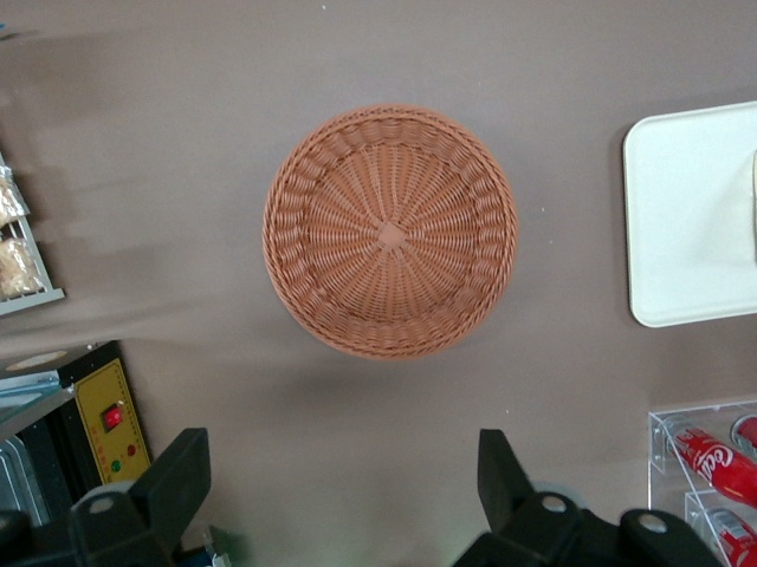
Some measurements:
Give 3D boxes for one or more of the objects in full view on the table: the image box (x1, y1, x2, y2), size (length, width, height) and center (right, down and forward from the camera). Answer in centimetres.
1. round wicker basket: [263, 105, 518, 359]; [28.3, 28.1, 5.7]; [1.4, -5.7, 55.6] cm

